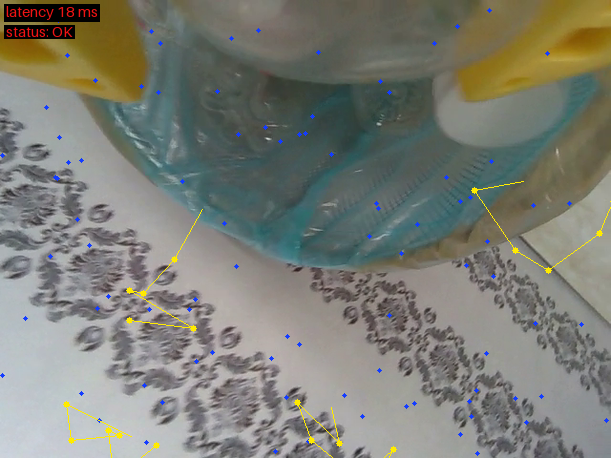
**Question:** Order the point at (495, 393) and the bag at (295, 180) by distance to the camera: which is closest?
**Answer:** the bag at (295, 180)

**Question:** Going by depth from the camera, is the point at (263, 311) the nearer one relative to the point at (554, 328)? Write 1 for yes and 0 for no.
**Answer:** 1

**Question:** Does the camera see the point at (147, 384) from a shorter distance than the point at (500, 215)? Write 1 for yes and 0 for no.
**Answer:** 0

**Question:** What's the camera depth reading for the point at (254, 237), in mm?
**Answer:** ~201 millimeters

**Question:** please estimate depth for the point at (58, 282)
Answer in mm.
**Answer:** ~221 millimeters

